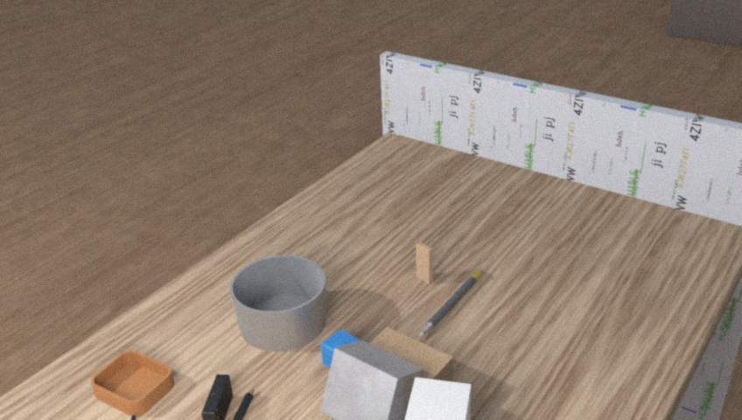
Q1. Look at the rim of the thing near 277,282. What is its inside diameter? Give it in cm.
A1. 10.7

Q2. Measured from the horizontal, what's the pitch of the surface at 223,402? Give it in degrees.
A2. 88

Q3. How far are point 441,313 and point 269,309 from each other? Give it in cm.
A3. 21.6

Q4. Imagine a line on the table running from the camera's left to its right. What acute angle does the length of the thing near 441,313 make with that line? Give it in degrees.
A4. 55

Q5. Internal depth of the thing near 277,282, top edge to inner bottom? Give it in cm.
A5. 5.8

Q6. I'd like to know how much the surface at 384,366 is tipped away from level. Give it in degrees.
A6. 26

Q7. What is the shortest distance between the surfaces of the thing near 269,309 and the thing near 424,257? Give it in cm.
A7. 13.1

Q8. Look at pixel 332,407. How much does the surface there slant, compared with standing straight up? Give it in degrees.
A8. 26

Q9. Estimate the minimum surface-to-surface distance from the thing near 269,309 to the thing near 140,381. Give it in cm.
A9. 9.5

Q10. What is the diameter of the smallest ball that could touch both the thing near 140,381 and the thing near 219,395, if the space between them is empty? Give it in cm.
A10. 5.8

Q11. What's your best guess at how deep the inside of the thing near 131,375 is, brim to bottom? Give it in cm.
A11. 1.7

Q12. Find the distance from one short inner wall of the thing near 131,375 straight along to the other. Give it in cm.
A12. 6.8

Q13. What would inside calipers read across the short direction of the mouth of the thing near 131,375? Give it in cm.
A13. 5.7

